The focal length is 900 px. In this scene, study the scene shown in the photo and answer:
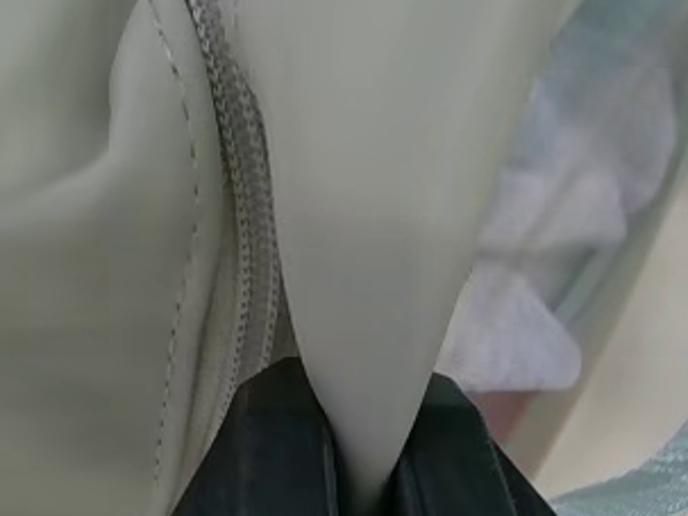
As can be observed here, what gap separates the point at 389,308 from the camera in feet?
0.240

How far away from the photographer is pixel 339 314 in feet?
0.248

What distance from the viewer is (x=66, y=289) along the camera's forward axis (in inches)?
4.06

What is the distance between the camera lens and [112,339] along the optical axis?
0.347 feet

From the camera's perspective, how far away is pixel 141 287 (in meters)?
0.102

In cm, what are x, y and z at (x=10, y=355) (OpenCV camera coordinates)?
(-4.1, 1.2, 10.8)

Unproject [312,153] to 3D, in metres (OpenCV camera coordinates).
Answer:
(-0.003, -0.009, 0.082)

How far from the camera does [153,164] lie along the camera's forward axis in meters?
0.097

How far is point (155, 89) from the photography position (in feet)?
0.317

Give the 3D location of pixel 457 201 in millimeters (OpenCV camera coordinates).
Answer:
(9, -4, 74)

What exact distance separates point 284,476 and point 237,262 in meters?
0.038

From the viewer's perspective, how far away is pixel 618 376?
0.679ft

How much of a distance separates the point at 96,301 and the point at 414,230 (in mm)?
46

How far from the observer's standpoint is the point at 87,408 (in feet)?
0.363
